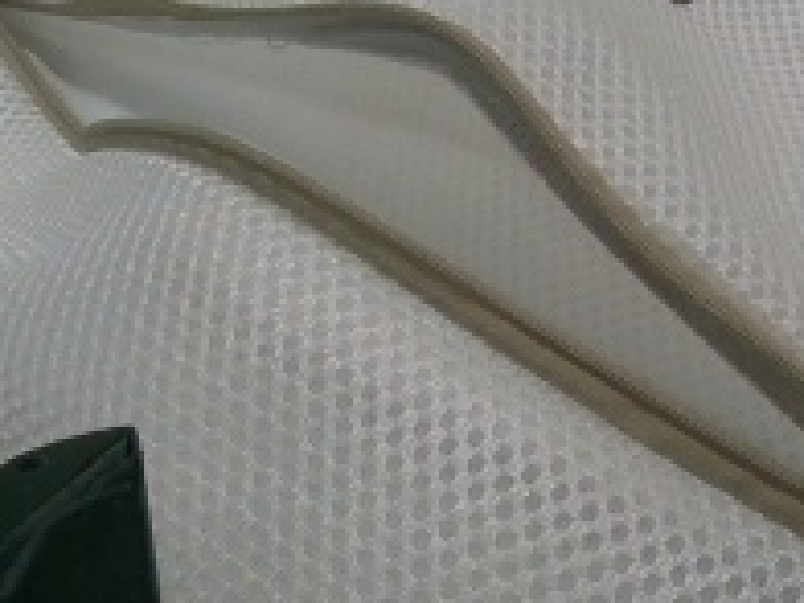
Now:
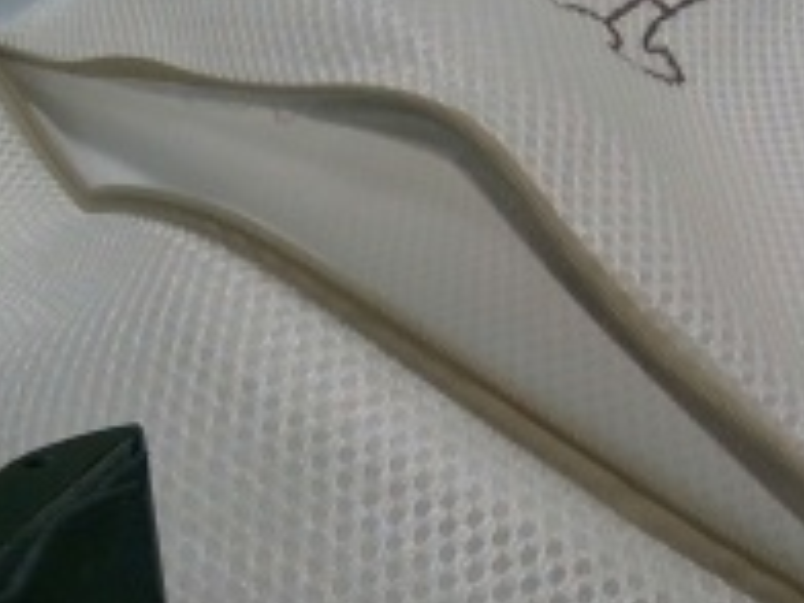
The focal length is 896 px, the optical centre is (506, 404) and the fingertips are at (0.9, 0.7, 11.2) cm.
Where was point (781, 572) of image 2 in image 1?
[793, 487]
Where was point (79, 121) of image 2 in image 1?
[74, 64]
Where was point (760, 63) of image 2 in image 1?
out of view
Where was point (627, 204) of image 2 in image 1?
[630, 118]
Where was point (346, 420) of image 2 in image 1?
[343, 341]
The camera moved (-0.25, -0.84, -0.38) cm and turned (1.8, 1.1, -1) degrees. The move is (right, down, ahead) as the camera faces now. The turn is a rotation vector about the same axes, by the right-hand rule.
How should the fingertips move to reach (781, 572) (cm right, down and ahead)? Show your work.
In image 1: (793, 487)
Lens distortion: small
Corrected for the turn = (793, 487) rotated by (-1.8, -1.1, 1) degrees = (773, 520)
Disparity in y = 520 - 572 = -52 px
Pixels from centre = 520 - 404 = 116 px
Depth = (focal length * move down - pixels from centre * move ahead) / disparity = (896 * (-0.84) - 116 * (-0.38)) / (-52) = (-752.64 - (-44.08)) / (-52) = -708.56 / (-52) = 13.6 cm
Right of the camera = (x - centre x) * depth / focal length = (781 - 506) * 13.6 / 896 = 4.2 cm
Down from the camera = (y - centre y) * depth / focal length = (572 - 404) * 13.6 / 896 = 2.5 cm
From the fingertips = (right, down, depth) - fingertips = (4.2, 2.5, 13.6) - (0.9, 0.7, 11.2) = (3.3, 1.8, 2.4) cm
Between the fingers? no
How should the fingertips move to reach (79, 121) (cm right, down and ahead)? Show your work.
In image 1: (74, 64)
Lens distortion: small
Corrected for the turn = (74, 64) rotated by (-1.8, -1.1, 1) degrees = (63, 85)
Disparity in y = 85 - 121 = -36 px
Pixels from centre = 85 - 404 = -319 px
Depth = (focal length * move down - pixels from centre * move ahead) / disparity = (896 * (-0.84) - (-319) * (-0.38)) / (-36) = (-752.64 - 121.22) / (-36) = -873.86 / (-36) = 24.3 cm
Right of the camera ~ -11.7 cm
Down from the camera ~ -7.8 cm
From the fingertips = (right, down, depth) - fingertips = (-11.7, -7.8, 24.3) - (0.9, 0.7, 11.2) = (-12.6, -8.5, 13.1) cm
Between the fingers? no
